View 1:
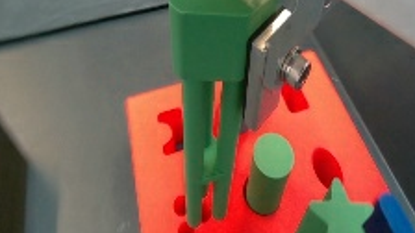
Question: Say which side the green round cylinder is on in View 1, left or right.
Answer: Right.

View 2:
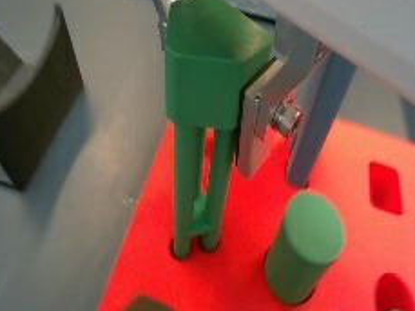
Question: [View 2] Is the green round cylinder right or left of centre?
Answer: Right.

